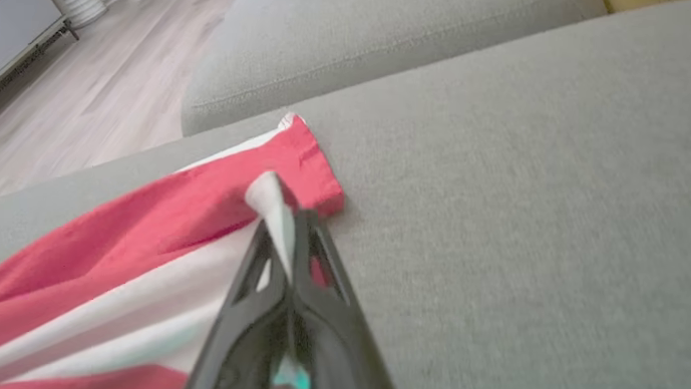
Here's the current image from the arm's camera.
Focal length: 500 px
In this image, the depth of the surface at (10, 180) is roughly 1.62 meters.
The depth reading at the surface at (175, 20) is 2.36 meters.
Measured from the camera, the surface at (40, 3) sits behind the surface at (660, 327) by 2.42 meters.
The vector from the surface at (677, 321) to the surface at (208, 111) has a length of 0.58 meters.
